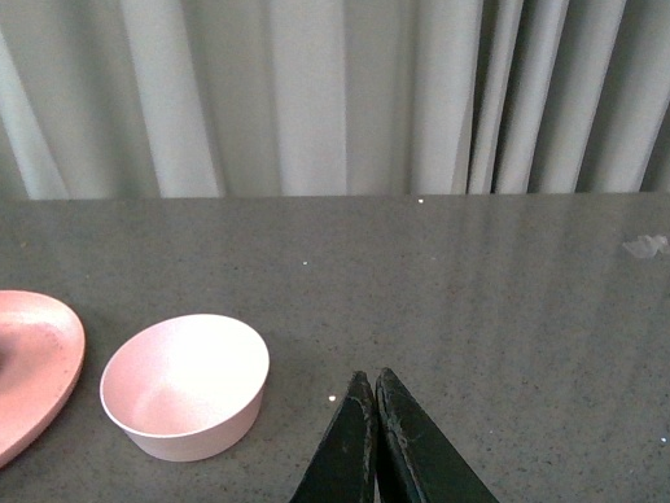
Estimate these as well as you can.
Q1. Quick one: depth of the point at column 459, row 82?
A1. Around 24.3 inches.

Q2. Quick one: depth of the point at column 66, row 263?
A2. Around 23.1 inches.

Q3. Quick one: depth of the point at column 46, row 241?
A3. Around 24.9 inches.

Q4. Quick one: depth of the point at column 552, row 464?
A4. Around 13.7 inches.

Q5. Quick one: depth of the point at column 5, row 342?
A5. Around 18.1 inches.

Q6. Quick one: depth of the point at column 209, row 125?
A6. Around 27.5 inches.

